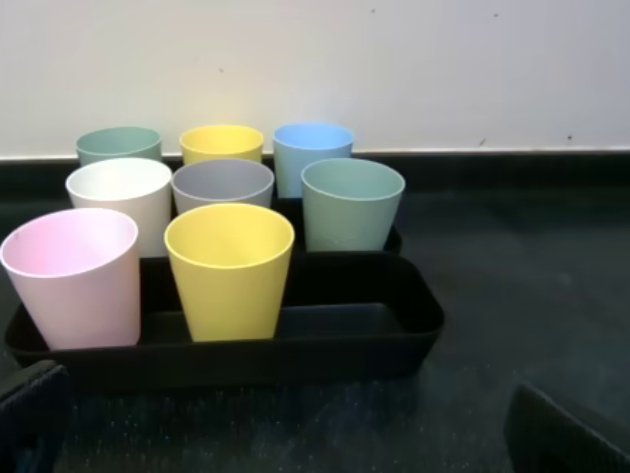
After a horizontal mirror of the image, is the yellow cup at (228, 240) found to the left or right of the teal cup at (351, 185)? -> right
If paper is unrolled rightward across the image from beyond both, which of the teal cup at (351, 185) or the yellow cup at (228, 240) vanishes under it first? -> the yellow cup
